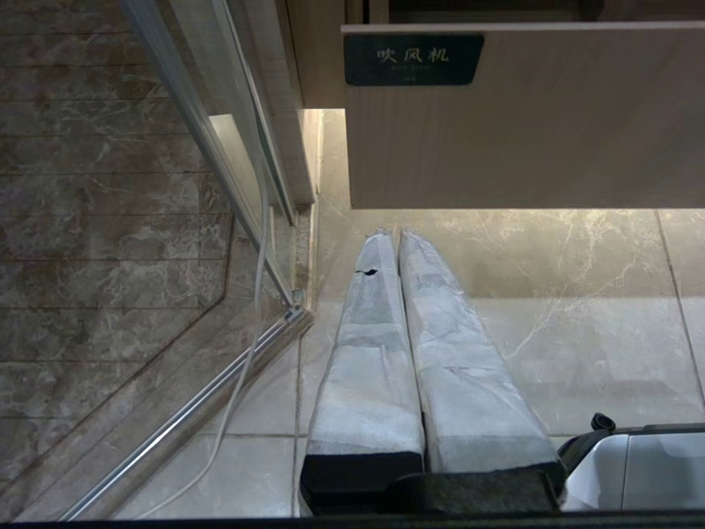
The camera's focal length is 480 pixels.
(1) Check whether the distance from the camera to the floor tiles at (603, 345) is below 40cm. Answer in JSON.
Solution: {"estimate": false}
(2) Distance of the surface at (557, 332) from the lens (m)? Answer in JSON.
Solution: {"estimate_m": 0.731}
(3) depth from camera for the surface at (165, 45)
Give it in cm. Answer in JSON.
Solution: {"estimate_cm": 25.4}
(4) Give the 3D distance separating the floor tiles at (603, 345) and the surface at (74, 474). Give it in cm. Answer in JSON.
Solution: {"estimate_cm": 77.5}
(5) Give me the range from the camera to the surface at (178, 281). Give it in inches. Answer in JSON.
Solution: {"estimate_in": 28.9}
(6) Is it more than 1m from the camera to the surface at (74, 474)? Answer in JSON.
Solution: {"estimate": false}
